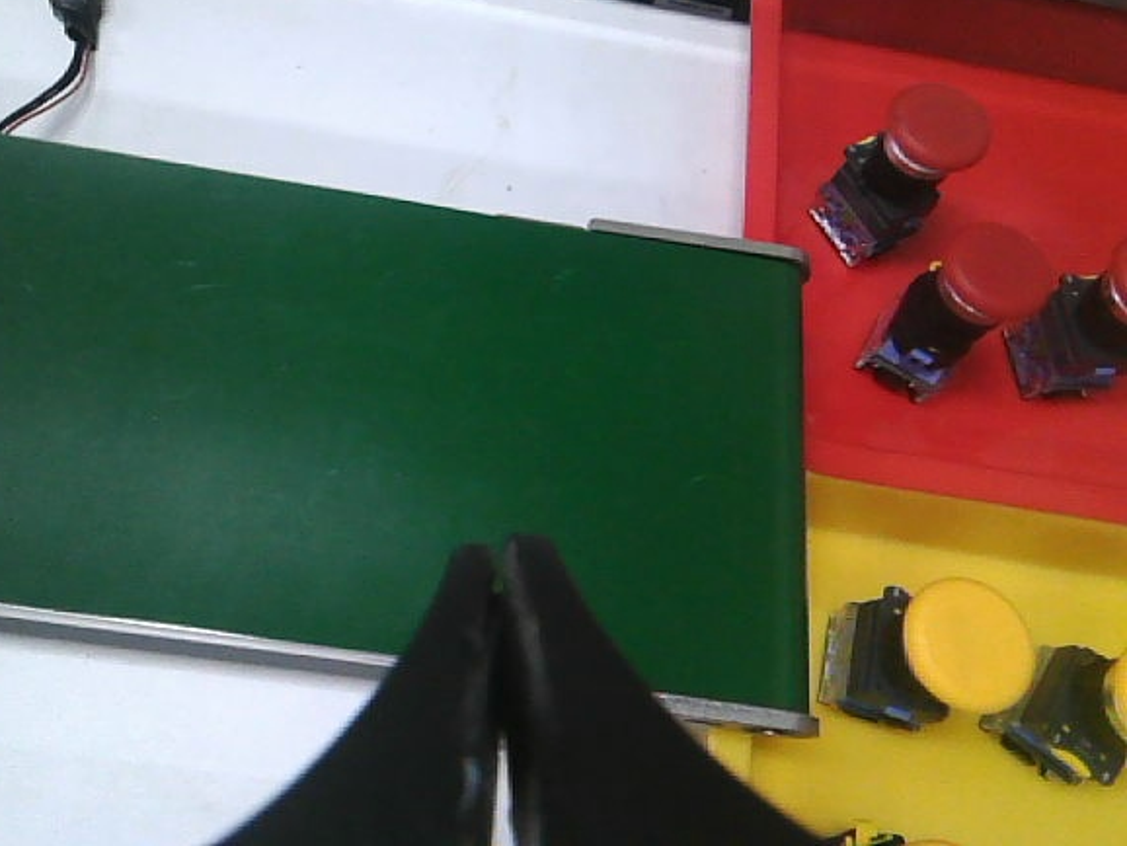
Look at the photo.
The yellow button at pixel (968, 642) measures 1.4 inches across.
Of the red tray at pixel (851, 32) and the yellow tray at pixel (942, 782), the one in front from the camera's view is the yellow tray.
From the lens, the yellow button at pixel (968, 642) is about 10.9 inches away.
